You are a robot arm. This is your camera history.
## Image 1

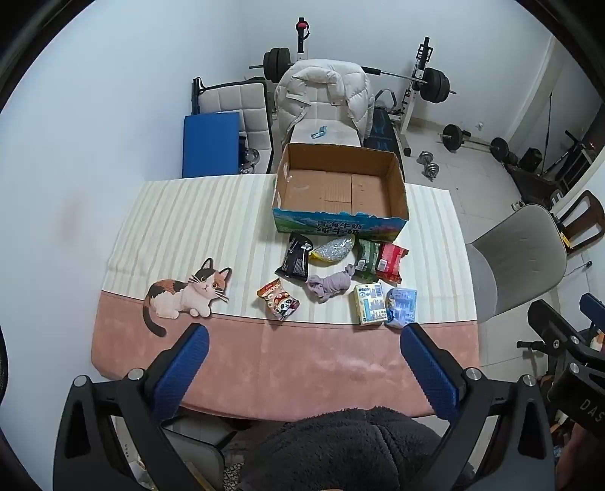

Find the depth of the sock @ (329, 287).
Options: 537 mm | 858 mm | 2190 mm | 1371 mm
537 mm
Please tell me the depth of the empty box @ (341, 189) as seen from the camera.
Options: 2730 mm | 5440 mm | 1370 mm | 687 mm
687 mm
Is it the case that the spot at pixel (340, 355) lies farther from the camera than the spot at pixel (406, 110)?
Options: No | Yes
No
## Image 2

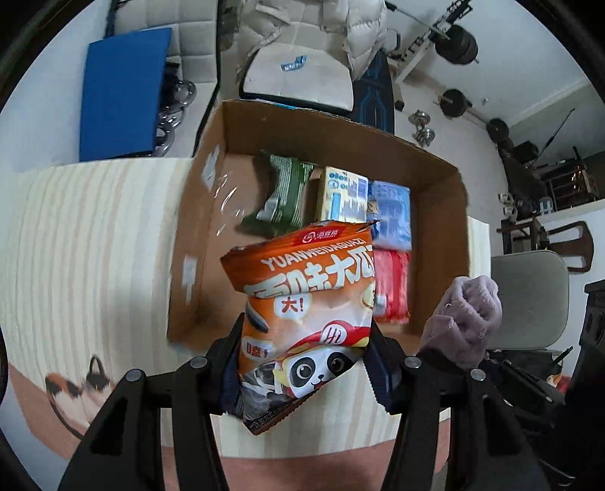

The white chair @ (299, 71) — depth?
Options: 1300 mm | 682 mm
682 mm
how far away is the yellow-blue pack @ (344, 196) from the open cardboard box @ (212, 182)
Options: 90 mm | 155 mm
155 mm
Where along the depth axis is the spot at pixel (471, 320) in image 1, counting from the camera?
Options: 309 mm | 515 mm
515 mm
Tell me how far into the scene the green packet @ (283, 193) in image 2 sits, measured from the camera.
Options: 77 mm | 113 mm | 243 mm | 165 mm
243 mm
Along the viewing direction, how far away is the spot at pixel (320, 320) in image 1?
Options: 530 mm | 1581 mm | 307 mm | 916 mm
530 mm
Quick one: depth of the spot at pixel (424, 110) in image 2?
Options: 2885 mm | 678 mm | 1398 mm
1398 mm
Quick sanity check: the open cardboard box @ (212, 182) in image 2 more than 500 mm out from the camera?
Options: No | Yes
No
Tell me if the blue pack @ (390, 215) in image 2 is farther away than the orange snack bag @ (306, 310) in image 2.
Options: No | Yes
Yes
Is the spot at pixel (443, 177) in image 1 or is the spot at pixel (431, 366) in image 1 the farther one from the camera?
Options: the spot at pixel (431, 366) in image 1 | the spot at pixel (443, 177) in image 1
the spot at pixel (443, 177) in image 1
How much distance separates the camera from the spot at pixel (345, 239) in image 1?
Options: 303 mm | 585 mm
585 mm
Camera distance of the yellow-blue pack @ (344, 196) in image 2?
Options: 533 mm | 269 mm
269 mm
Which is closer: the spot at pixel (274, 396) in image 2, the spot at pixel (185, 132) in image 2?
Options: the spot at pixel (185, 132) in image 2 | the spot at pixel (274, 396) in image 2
the spot at pixel (274, 396) in image 2
